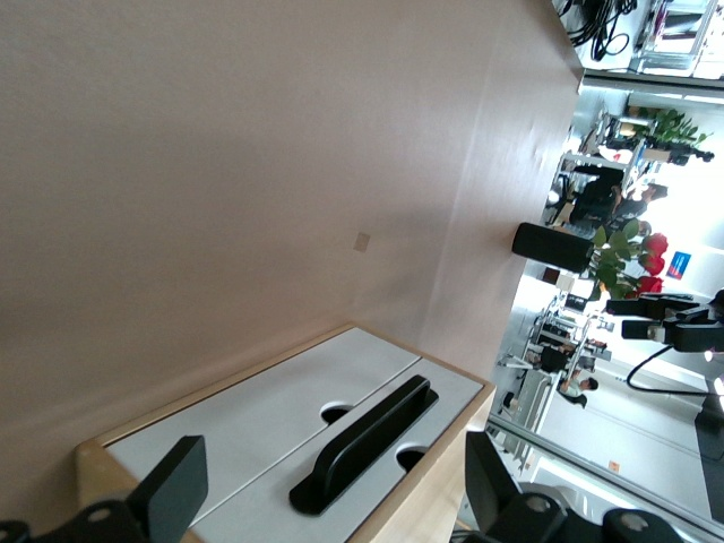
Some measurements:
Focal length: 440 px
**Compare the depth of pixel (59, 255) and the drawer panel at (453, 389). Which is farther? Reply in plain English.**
Comparing how far pixel (59, 255) and the drawer panel at (453, 389) are from the camera, the farther is the drawer panel at (453, 389).

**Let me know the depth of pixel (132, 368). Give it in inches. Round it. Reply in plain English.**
Pixel (132, 368) sits 13 in from the camera.

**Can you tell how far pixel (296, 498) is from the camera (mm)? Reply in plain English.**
Pixel (296, 498) appears at a camera distance of 304 mm.

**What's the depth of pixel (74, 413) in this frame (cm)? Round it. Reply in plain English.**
Seen from the camera, pixel (74, 413) lies at a depth of 31 cm.

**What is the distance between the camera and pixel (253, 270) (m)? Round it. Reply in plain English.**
Measured from the camera, pixel (253, 270) is 0.41 m away.

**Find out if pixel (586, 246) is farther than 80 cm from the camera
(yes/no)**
Yes.

